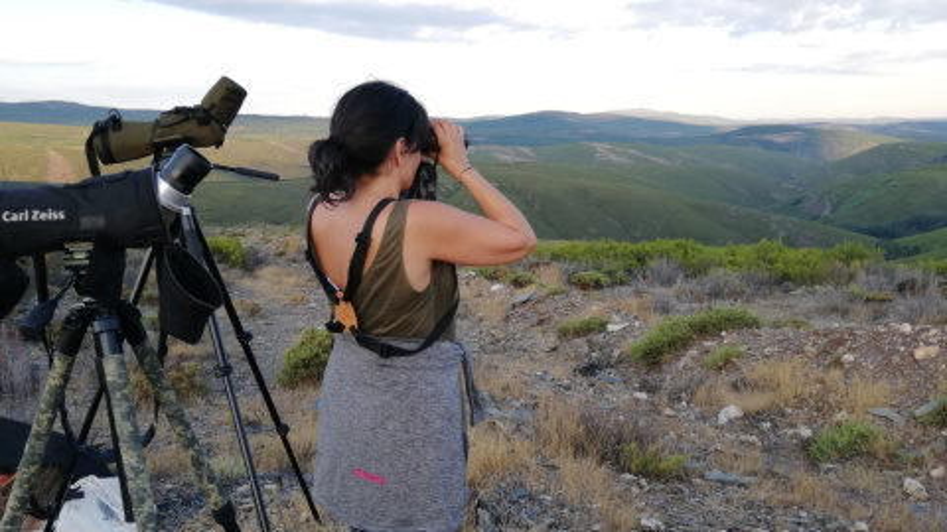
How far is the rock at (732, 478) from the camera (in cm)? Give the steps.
Edges: (703, 473), (754, 482)
True span ≈ 36.4 cm
Apparent span = √((754 − 703)² + (482 − 473)²) = 52 px
Focal length ≈ 690 px
Depth = focal length × true span / apparent span = 690 × 36.4 / 52 = 483.0 cm
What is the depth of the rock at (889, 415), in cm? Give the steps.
Edges: (869, 408), (904, 422)
True span ≈ 32.6 cm
Apparent span = √((904 − 869)² + (422 − 408)²) = 38 px
Depth = focal length × true span / apparent span = 690 × 32.6 / 38 = 591.9 cm
